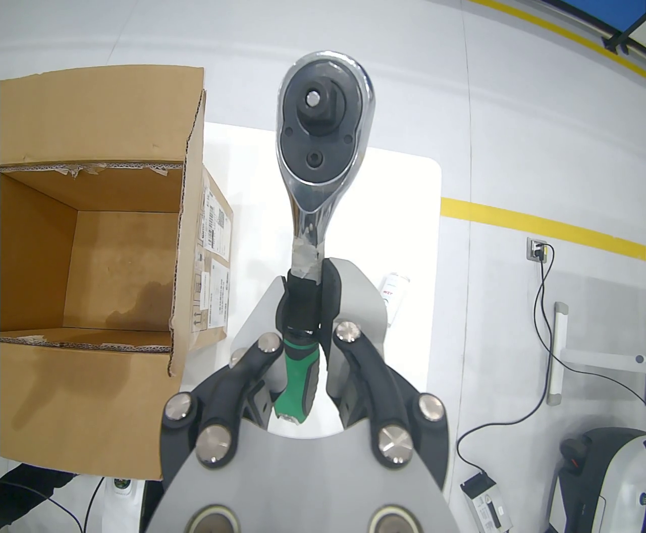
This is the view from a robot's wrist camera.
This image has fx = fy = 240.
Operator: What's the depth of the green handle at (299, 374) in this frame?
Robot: approximately 5.2 in
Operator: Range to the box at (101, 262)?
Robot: approximately 16.8 in
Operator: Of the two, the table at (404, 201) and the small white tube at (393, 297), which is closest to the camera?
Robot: the small white tube
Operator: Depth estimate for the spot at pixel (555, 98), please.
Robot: approximately 54.8 in
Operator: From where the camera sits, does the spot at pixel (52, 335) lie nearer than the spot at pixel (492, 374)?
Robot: yes
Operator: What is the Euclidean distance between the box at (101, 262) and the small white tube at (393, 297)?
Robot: approximately 20.4 in
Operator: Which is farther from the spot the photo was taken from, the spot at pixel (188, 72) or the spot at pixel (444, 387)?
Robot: the spot at pixel (444, 387)
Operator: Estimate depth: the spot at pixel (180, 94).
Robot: approximately 11.8 in
